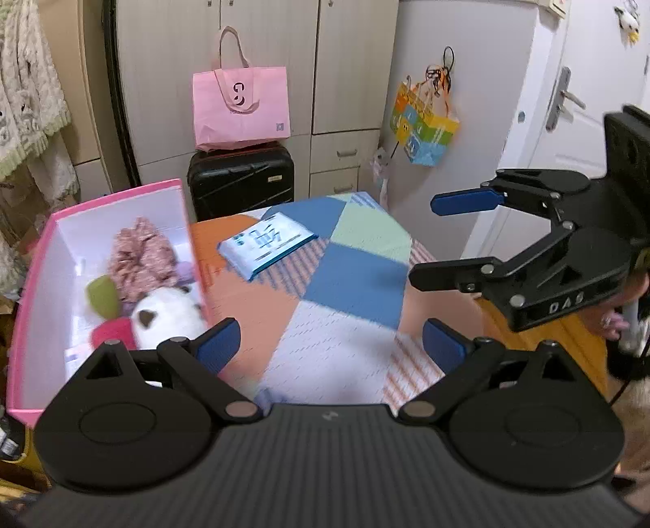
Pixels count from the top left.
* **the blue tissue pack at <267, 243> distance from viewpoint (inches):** 16.4
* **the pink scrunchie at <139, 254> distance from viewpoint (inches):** 12.1
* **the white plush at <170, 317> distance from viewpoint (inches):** 9.2
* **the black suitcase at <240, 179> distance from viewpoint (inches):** 35.8
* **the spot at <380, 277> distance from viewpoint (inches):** 16.1
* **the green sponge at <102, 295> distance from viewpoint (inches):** 10.3
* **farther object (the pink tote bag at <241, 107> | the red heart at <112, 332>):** pink tote bag
